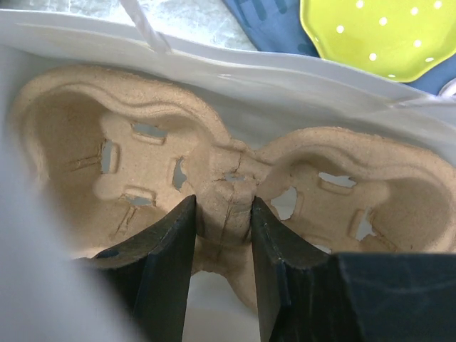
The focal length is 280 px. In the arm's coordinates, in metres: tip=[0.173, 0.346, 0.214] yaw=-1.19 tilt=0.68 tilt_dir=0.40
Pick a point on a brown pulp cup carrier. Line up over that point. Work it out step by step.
Brown pulp cup carrier: pixel (76, 110)
Where the gripper would land: (223, 204)
Gap right in the image ≈ -0.071 m
Gap up in the image ≈ 0.049 m
Image right, in the arm's axes = (cos(yaw), sin(yaw)) = (cos(-1.19), sin(-1.19)) = (0.372, -0.928)
Image up, in the arm's axes = (-sin(yaw), cos(yaw)) = (0.928, 0.372)
Move = gap right × image right + gap up × image up = -0.071 × (0.372, -0.928) + 0.049 × (0.928, 0.372) = (0.019, 0.084) m
Goal = tip + move = (0.173, 0.346) + (0.019, 0.084) = (0.192, 0.430) m
Distance to move = √(0.019² + 0.084²) = 0.086 m
Already lined up (within 0.02 m)? 0.086 ≥ 0.02, so no
